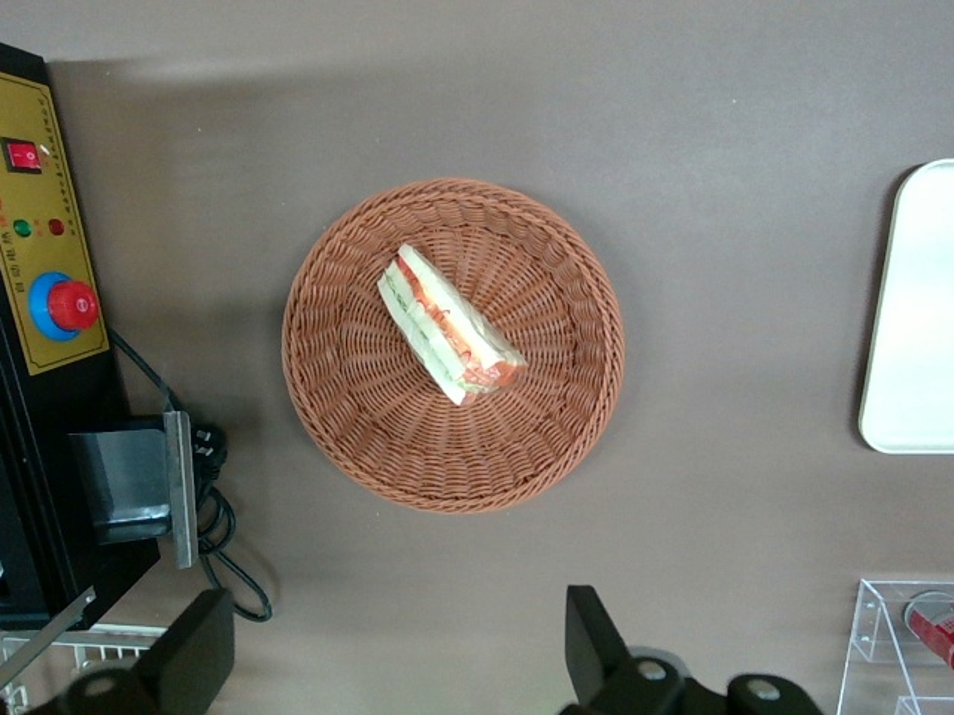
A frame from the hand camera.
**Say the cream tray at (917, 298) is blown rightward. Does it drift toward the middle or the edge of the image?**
the edge

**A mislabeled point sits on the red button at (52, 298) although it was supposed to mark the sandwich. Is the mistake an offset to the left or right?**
left

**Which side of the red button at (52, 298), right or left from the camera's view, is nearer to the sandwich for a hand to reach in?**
right

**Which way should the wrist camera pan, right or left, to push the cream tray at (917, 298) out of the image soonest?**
left

